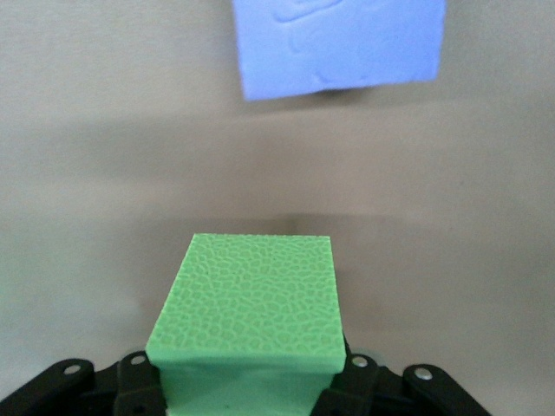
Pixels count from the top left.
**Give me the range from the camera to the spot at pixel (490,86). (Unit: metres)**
0.151 m

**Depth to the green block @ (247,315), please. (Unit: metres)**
0.108 m

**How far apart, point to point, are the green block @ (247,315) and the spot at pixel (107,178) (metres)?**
0.132 m

